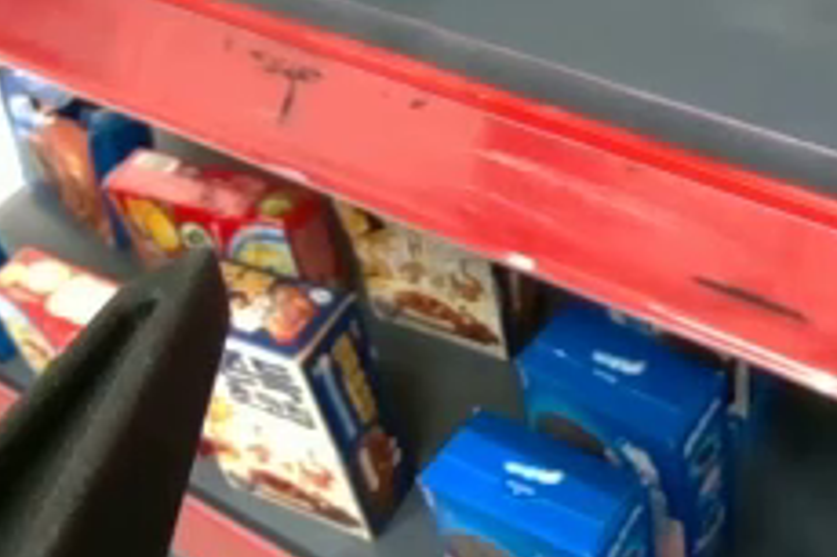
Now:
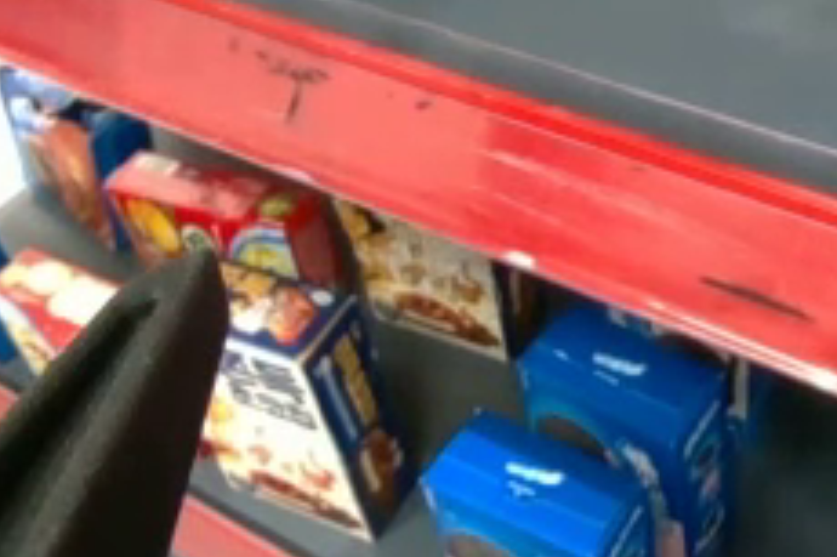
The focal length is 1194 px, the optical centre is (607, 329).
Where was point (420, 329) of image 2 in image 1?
[419, 327]
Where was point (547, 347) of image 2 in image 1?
[546, 346]
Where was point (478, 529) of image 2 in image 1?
[477, 528]
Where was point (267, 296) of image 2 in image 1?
[265, 295]
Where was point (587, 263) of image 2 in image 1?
[582, 264]
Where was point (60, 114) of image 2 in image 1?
[58, 112]
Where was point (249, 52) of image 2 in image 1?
[244, 51]
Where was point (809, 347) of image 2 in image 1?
[805, 348]
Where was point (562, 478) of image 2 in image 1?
[561, 477]
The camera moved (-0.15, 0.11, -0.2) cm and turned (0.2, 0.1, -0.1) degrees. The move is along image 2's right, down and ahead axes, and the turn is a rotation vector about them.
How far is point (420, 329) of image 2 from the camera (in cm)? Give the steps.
In image 1: (419, 327)
Lens distortion: small
With the camera's turn undone = (419, 327) rotated by (-0.2, -0.1, 0.1) degrees = (417, 331)
Parallax in x = 417 - 420 = -3 px, too small to triangulate
Depth: about 76.9 cm
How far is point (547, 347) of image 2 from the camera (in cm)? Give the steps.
In image 1: (546, 346)
Lens distortion: small
With the camera's turn undone = (546, 346) rotated by (-0.2, -0.1, 0.1) degrees = (544, 350)
Parallax in x = 544 - 547 = -3 px, too small to triangulate
Depth: about 57.3 cm
